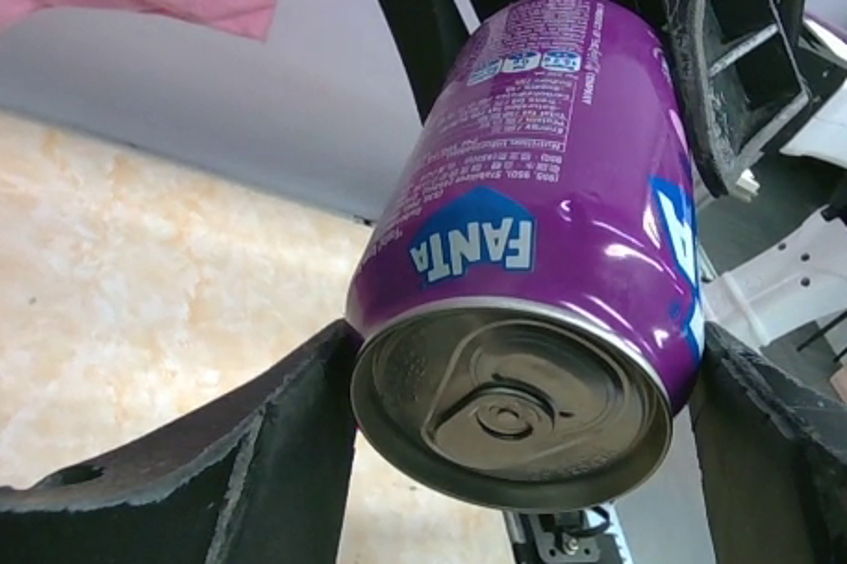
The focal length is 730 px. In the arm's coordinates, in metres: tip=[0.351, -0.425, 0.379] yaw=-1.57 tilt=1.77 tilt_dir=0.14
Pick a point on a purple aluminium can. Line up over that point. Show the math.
Purple aluminium can: pixel (527, 318)
Spot straight below the gripper: (527, 339)
Error right in the picture ~ -0.017 m
Error up in the picture ~ -0.028 m (as if seen from straight overhead; perspective puts the point's pixel above the landing spot)
Picture right, in the arm's axes = (cos(yaw), sin(yaw)) = (cos(-1.57), sin(-1.57)) = (0.001, -1.000)
Picture up, in the arm's axes = (-sin(yaw), cos(yaw)) = (1.000, 0.001)
Move = error right * picture right + error up * picture up = -0.017 * (0.001, -1.000) + (-0.028) * (1.000, 0.001) = (-0.028, 0.017) m
Target = tip + move = (0.351, -0.425) + (-0.028, 0.017) = (0.323, -0.408) m
Distance to move = sqrt((-0.028)**2 + 0.017**2) = 0.033 m
Lined up before the move (within 0.02 m)? 0.033 >= 0.02, so no
